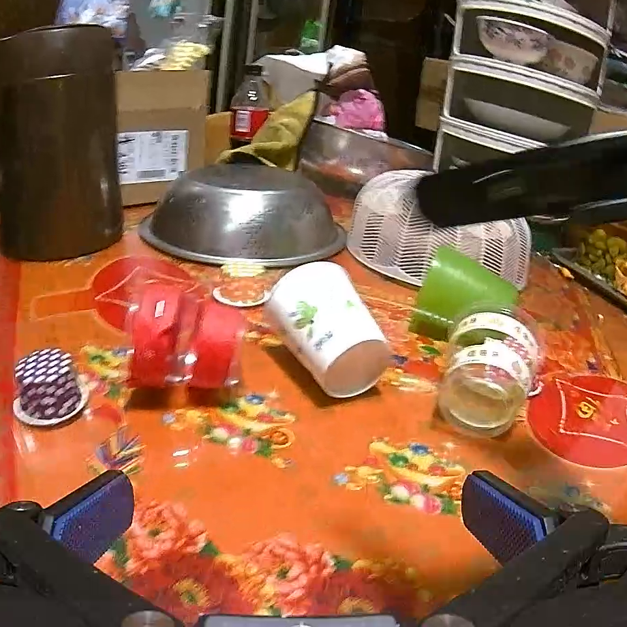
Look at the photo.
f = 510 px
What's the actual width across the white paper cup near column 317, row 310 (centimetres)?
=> About 6 centimetres.
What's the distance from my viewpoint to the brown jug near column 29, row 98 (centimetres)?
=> That's 42 centimetres.
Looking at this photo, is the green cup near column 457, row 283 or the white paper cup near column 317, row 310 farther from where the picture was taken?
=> It's the green cup.
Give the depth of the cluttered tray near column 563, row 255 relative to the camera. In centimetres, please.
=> Estimated at 68 centimetres.
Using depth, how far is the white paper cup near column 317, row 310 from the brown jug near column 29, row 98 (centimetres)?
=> 38 centimetres or so.
